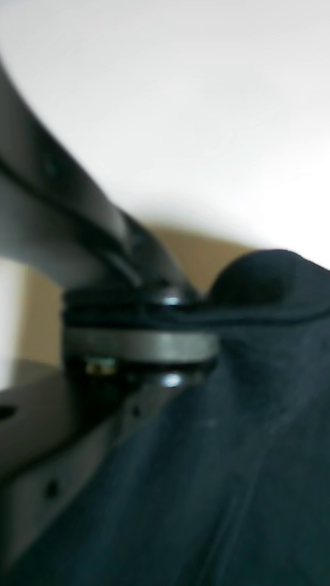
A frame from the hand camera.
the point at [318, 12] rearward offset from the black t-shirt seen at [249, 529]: 4.6 cm.
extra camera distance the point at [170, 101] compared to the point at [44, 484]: 16.3 cm.
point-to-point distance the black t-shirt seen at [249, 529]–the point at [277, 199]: 18.8 cm.
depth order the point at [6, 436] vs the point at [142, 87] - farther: The point at [142, 87].
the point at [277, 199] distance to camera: 22.3 cm.
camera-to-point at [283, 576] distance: 18.6 cm.
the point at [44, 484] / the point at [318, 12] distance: 28.8 cm.
